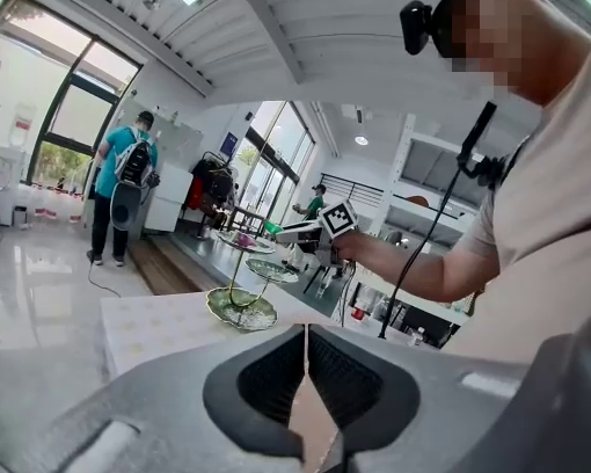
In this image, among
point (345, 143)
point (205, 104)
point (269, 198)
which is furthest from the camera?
point (345, 143)

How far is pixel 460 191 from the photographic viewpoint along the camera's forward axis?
3.313ft

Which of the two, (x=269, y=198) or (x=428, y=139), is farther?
(x=269, y=198)

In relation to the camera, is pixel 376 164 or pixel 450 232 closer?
pixel 450 232

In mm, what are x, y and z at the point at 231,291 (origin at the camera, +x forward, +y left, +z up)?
(505, 195, -165)

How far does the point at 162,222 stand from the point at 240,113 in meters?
2.69

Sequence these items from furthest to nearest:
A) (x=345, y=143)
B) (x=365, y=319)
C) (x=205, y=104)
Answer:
(x=345, y=143) > (x=205, y=104) > (x=365, y=319)

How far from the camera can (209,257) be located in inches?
94.70

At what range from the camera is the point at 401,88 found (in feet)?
4.16

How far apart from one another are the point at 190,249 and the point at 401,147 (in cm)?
272.2

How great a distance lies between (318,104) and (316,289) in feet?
16.71

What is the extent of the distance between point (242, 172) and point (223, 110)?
1.66 metres

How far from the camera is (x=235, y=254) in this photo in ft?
10.00

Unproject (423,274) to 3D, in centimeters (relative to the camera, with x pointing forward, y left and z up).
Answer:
(30.0, -25.9, -7.7)

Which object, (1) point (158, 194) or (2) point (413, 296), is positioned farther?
(1) point (158, 194)

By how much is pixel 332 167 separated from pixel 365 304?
22.638ft

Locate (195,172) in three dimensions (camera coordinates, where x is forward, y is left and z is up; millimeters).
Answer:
(2918, 1836, 1171)

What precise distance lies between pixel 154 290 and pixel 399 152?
224.9 cm

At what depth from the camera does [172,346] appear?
1.073 feet

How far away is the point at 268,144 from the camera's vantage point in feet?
15.63

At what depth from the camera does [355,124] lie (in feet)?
17.28

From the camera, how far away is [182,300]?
50.9cm

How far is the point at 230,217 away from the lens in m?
4.07
